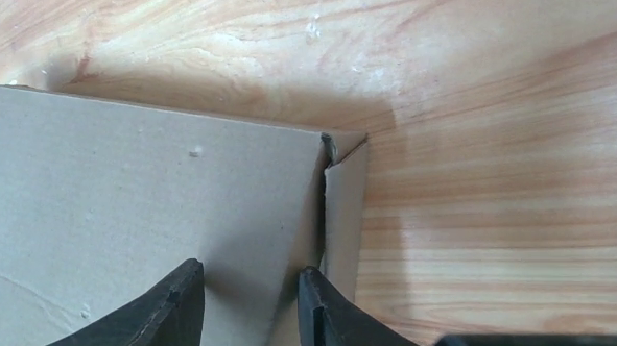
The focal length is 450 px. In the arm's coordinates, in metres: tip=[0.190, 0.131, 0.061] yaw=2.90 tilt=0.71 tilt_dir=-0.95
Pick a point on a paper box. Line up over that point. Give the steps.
Paper box: at (117, 188)
Spot straight below the gripper: (250, 270)
Error right in the image ~ -0.064 m
Error up in the image ~ 0.016 m
Image right, in the arm's axes = (cos(yaw), sin(yaw)) = (cos(2.90), sin(2.90)) = (-0.971, 0.239)
Image up, in the arm's axes = (-sin(yaw), cos(yaw)) = (-0.239, -0.971)
Move = error right * image right + error up * image up = -0.064 * (-0.971, 0.239) + 0.016 * (-0.239, -0.971) = (0.058, -0.031) m
New position = tip + move = (0.190, 0.131) + (0.058, -0.031) = (0.248, 0.100) m
Distance to move = sqrt(0.058**2 + (-0.031)**2) = 0.066 m
Lined up before the move (within 0.02 m)? 0.066 >= 0.02, so no
